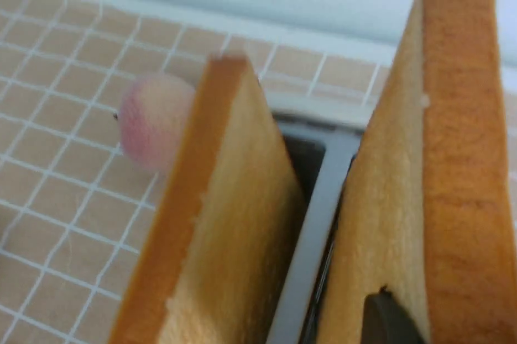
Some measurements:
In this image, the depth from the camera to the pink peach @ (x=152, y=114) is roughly 397 millimeters.
